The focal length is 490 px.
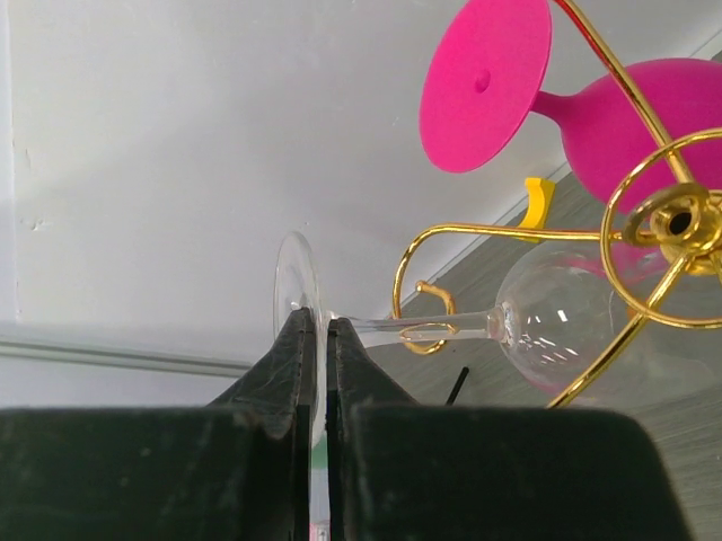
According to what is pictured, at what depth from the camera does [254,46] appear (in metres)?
0.436

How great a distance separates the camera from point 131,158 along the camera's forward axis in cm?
52.8

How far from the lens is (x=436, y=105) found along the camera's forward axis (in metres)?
0.222

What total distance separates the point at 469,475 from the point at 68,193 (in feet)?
2.124

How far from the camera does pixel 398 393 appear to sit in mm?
89

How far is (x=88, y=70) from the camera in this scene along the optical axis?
17.10 inches

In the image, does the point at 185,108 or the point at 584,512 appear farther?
the point at 185,108

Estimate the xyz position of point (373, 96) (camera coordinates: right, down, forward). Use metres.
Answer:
(0.012, -0.178, 0.498)

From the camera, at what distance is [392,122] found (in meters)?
0.529

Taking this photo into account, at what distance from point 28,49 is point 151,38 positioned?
0.110 meters

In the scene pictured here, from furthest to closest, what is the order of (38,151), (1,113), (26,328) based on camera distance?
(26,328) > (38,151) > (1,113)

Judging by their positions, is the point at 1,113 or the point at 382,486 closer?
the point at 382,486

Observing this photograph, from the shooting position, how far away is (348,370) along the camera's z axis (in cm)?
9.9

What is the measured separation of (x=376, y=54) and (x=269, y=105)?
0.118 m

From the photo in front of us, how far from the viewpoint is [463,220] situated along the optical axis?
0.689 meters

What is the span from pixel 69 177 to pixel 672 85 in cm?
57.3

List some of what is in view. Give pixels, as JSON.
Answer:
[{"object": "rack", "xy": [692, 220]}, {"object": "clear wine glass", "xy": [551, 321]}]

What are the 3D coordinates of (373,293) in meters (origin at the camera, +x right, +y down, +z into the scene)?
(0.021, 0.039, 0.835)
